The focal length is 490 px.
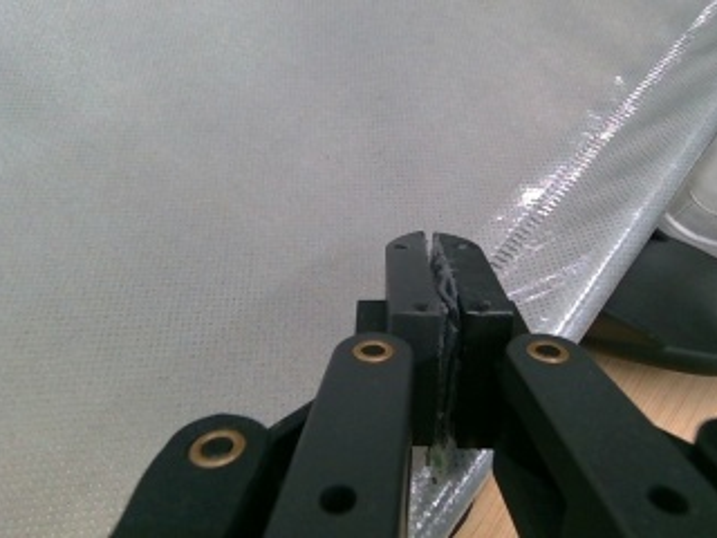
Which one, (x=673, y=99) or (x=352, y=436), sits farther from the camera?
(x=673, y=99)

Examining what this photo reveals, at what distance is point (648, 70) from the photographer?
0.511ft

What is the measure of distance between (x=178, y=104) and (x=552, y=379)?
15.8 centimetres

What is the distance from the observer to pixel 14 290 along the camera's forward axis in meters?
0.146

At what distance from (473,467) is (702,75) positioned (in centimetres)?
14.5

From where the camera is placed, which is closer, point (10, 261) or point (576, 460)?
point (576, 460)

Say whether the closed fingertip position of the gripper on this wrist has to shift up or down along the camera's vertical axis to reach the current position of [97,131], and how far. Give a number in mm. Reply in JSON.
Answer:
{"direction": "up", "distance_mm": 49}

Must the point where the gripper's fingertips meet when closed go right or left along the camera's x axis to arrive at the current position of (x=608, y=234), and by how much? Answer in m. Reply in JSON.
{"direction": "right", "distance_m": 0.048}

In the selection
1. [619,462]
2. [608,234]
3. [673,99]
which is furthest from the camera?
[673,99]

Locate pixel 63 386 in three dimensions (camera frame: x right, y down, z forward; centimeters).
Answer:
(-8.1, 3.2, 13.6)

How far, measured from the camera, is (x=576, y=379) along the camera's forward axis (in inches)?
2.57

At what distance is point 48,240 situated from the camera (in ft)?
0.501

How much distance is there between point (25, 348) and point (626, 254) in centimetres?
16.2

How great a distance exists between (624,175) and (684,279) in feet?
0.673

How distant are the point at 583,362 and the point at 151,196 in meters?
0.140

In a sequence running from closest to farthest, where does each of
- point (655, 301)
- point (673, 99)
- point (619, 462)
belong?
point (619, 462) < point (673, 99) < point (655, 301)

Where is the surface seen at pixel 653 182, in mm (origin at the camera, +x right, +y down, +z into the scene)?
(79, -23, 126)

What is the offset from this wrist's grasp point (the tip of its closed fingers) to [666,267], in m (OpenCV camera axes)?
(0.178, -0.003, 0.183)

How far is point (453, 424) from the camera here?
8.5 centimetres

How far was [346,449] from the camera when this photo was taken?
0.056 m

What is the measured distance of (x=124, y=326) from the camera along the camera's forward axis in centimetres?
14.4

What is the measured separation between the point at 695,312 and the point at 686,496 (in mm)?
284

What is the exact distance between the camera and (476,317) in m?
0.078

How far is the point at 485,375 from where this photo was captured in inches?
3.18

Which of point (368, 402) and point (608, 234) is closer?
point (368, 402)

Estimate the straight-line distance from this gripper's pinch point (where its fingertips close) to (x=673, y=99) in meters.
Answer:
0.104

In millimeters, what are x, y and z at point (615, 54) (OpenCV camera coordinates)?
(88, -73, 161)
